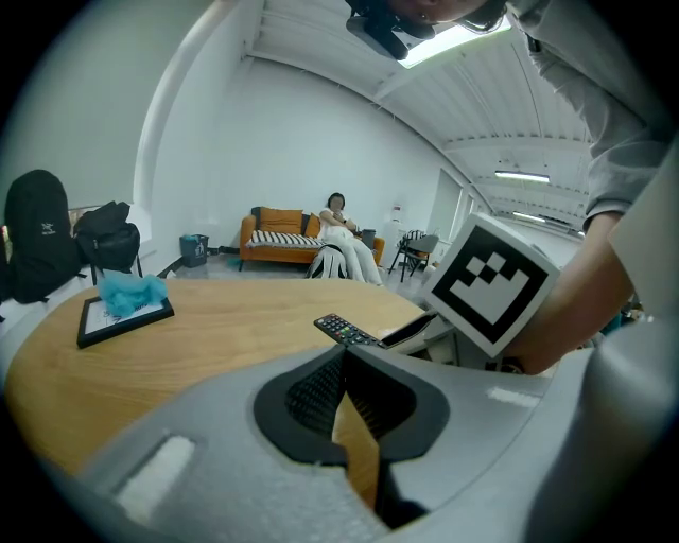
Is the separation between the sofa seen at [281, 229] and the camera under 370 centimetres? yes
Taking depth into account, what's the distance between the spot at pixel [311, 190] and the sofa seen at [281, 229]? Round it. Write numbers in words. seventy-two centimetres
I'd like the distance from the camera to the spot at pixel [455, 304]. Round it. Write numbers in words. nine centimetres
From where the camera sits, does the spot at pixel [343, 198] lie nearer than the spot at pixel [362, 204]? yes
